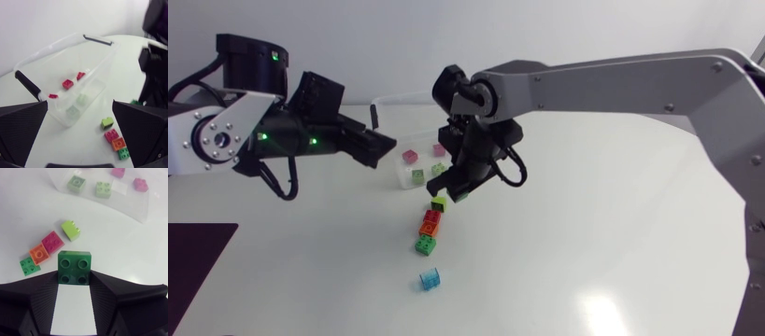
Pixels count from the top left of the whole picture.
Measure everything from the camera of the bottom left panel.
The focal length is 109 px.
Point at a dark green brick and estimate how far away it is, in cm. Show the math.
Location: (75, 267)
Endpoints: (58, 268), (90, 268)
Size in pixels = 90 - 58 = 32 px
Real size: about 2.9 cm
Depth = focal length * real size / size in pixels = 109 * 2.9 / 32 = 9.9 cm
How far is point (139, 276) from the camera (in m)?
0.20
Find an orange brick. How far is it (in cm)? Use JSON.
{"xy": [39, 253], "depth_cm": 19.7}
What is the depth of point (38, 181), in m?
0.24
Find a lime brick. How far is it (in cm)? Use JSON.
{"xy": [70, 230], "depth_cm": 18.7}
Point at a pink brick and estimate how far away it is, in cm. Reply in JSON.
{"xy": [52, 241], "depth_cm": 19.7}
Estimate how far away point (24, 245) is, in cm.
21.9
